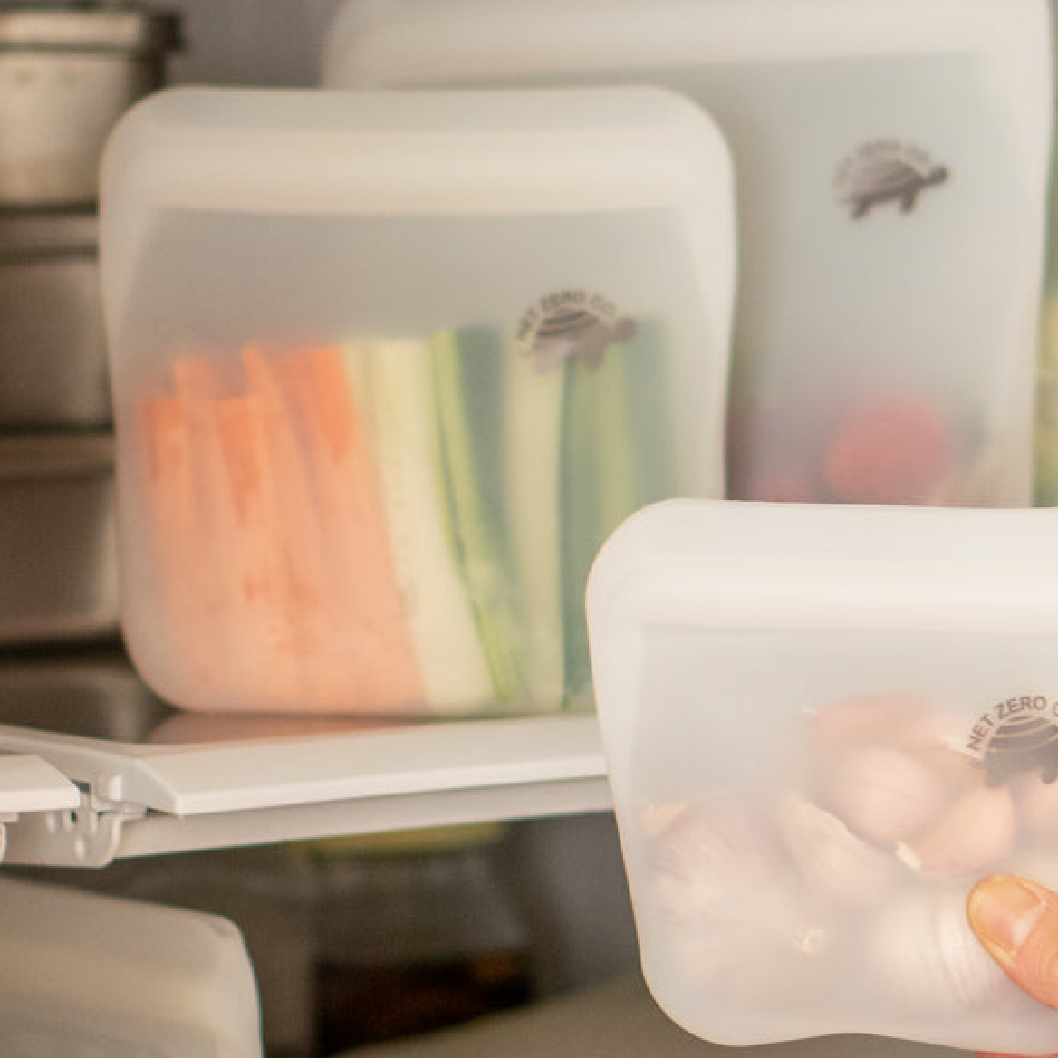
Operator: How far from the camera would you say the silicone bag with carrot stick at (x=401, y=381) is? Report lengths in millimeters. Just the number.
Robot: 797
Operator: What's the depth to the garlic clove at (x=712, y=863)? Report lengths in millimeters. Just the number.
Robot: 715
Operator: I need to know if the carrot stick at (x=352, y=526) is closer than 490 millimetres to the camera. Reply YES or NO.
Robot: NO
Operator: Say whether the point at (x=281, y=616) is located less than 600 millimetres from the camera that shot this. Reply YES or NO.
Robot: NO
